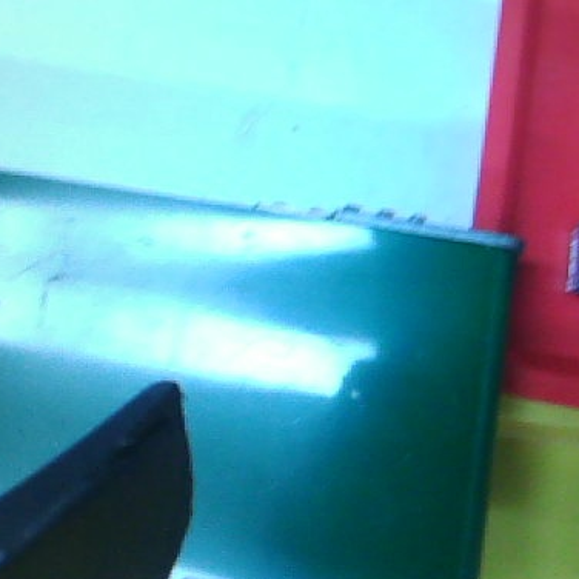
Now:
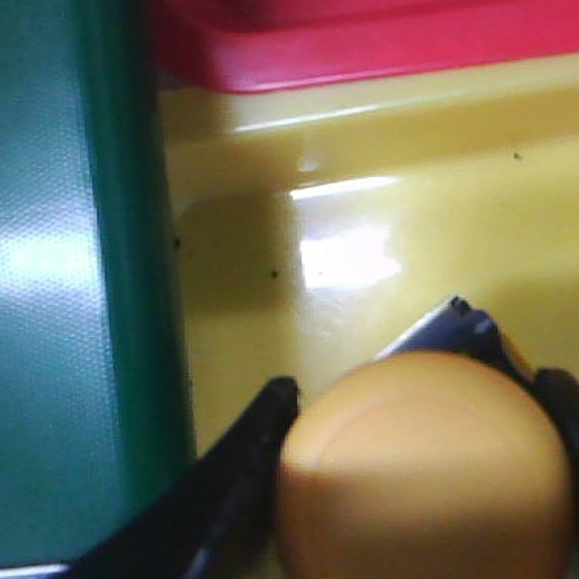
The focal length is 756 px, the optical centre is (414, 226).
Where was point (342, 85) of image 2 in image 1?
[566, 407]
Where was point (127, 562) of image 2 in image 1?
on the gripper
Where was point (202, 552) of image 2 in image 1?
on the gripper
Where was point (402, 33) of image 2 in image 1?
out of view
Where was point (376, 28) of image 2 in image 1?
out of view
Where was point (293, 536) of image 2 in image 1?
on the gripper
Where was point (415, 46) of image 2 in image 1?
out of view
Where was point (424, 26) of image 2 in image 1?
out of view
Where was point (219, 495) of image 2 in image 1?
on the gripper
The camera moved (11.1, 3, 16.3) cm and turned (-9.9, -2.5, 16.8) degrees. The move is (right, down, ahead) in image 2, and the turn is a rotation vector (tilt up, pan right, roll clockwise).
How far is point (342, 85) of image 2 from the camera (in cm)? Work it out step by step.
Same point in image 1: (566, 407)
Lens distortion: small
With the camera's turn undone = (566, 407) rotated by (9.9, 2.5, -16.8) degrees = (623, 221)
Shift in x = 623 − 342 = 281 px
Pixels from centre = 623 − 414 = 209 px
Depth = (focal length × move right − pixels from centre × move ahead) / shift = (756 × 11.1 − 209 × 16.3) / 281 = (8391.6 − 3406.7) / 281 = 4984.9 / 281 = 17.7 cm
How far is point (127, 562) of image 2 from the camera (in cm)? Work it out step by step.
Same point in image 1: it moves with the camera, so can't triangulate
Estimated depth ≈ 6.7 cm
